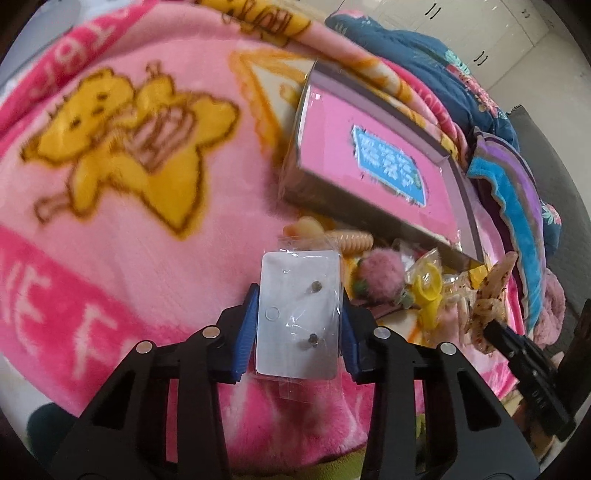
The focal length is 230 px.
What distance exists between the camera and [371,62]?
333 mm

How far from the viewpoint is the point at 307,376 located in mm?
91

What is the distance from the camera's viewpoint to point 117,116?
0.438ft

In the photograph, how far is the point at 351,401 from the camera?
12.9 cm

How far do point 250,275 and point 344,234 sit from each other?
0.076 m

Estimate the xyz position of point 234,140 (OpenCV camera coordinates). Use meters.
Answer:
(-0.053, -0.083, 0.181)

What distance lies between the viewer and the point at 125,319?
97 mm

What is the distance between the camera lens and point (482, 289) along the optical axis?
0.153 meters

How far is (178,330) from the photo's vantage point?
0.099 m

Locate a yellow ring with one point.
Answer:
(428,291)

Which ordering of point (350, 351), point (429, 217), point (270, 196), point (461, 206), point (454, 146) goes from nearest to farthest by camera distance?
1. point (350, 351)
2. point (270, 196)
3. point (429, 217)
4. point (461, 206)
5. point (454, 146)

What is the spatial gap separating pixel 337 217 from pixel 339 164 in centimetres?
6.8

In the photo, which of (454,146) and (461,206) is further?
(454,146)

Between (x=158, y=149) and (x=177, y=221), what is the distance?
0.067m

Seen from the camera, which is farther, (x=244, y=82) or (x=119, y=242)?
(x=244, y=82)

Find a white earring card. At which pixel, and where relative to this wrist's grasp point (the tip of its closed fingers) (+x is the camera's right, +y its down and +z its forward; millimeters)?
[298,317], offset (2, 3, -29)

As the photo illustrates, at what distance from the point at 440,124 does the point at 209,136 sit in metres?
0.576

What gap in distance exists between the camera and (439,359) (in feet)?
0.198

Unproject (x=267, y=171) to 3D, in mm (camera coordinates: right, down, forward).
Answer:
(-23, -54, 185)

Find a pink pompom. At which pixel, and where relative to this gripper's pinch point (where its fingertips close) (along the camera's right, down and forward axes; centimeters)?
(376, 273), offset (5.9, -0.8, 2.6)
